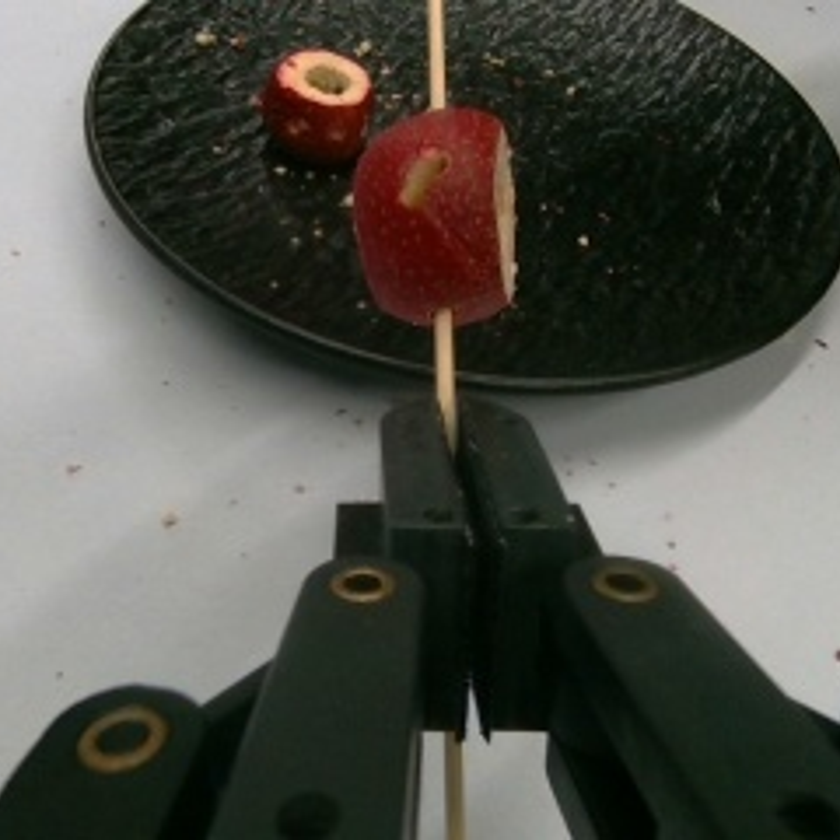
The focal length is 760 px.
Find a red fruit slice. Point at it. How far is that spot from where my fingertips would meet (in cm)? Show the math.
Where the fingertips would meet: at (436, 470), depth ≈ 11.4 cm
Red fruit slice: at (435, 215), depth ≈ 8.8 cm
Forward = object depth − fingertip depth = 8.8 − 11.4 = -2.6 cm
Right of the fingertips ≈ -0.2 cm
Down from the fingertips ≈ -3.1 cm
Straight-line distance = √(forward² + right² + down²) = √((-2.6)² + (-0.2)² + (-3.1)²) = 4.1 cm
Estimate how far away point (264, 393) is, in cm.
17.3
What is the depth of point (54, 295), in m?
0.185
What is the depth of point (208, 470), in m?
0.160
